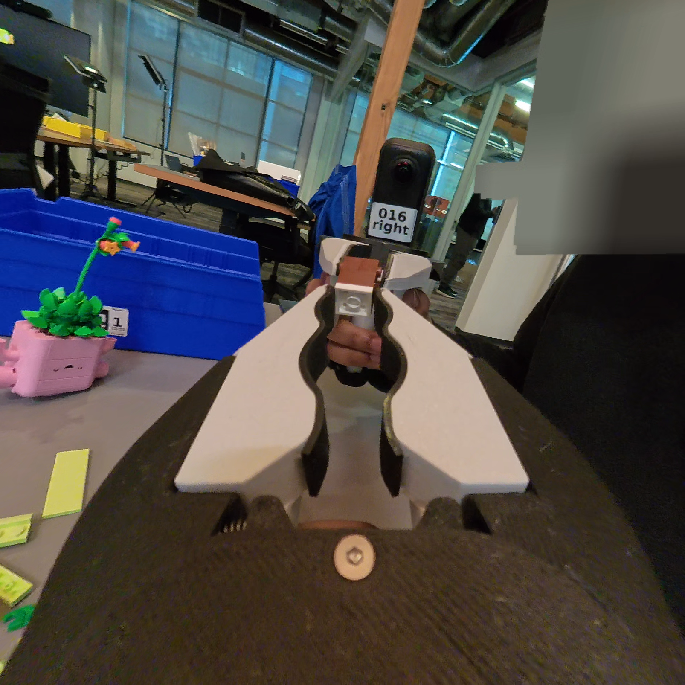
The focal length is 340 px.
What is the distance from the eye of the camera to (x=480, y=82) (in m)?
3.55

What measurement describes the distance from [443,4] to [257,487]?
430.4 centimetres

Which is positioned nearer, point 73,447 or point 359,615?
point 359,615

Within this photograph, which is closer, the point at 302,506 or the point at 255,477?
the point at 255,477

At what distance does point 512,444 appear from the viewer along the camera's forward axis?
0.233 feet

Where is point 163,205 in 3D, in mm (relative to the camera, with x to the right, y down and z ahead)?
(-2519, -1958, 4904)

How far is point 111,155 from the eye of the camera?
11.831ft

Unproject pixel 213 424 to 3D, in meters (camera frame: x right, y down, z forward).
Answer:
(-0.028, 0.018, 0.078)

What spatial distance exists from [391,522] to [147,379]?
245 millimetres

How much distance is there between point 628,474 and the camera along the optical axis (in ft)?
0.69

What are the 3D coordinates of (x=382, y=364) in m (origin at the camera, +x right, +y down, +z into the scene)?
(0.014, 0.007, 0.114)

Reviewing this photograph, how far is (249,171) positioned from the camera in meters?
1.49

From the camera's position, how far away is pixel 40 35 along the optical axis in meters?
4.16

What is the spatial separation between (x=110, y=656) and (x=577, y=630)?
5.7 centimetres

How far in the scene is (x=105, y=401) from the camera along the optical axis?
0.29m

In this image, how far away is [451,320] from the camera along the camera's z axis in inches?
143.38

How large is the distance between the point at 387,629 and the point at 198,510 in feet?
0.12

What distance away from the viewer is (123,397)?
11.74 inches

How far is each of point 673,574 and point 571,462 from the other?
0.20m

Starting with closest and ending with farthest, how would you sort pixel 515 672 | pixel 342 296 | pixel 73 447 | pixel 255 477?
pixel 515 672
pixel 255 477
pixel 342 296
pixel 73 447

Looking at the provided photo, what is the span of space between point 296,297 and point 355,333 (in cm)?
237.1

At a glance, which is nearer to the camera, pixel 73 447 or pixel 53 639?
pixel 53 639

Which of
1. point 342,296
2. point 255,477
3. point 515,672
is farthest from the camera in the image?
point 342,296
